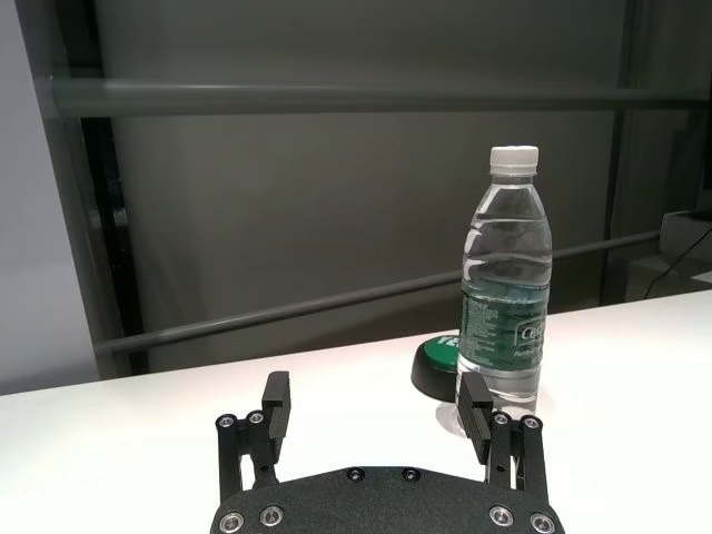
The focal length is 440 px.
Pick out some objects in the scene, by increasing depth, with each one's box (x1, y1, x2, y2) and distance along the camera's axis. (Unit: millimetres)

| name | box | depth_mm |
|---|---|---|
| clear plastic water bottle | [458, 146, 552, 418] | 302 |
| green and black button | [412, 335, 458, 403] | 403 |

